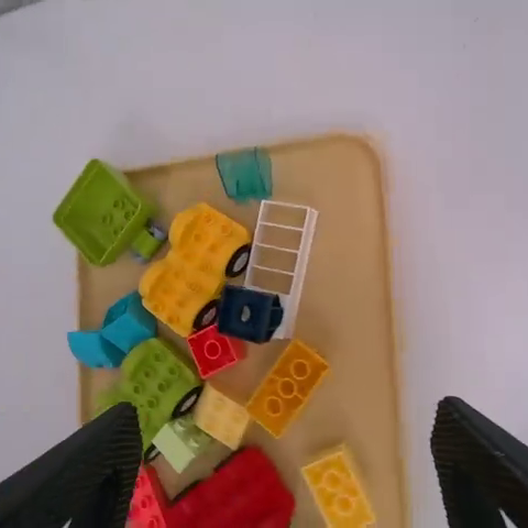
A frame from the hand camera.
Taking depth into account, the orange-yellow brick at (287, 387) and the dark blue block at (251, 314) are 6 centimeters apart.
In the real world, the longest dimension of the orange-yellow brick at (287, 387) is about 7 centimeters.
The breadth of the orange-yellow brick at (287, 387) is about 3 centimeters.
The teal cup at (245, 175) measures 4 centimeters across.
